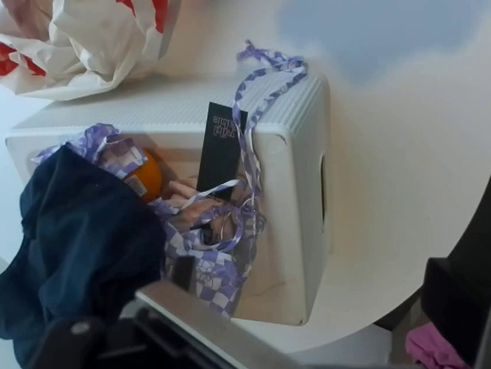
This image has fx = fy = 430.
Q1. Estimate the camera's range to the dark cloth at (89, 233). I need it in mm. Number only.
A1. 353

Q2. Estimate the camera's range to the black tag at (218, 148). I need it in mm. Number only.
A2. 419

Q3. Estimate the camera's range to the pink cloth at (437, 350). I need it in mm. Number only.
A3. 1236

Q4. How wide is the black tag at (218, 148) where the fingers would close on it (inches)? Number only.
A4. 1.5

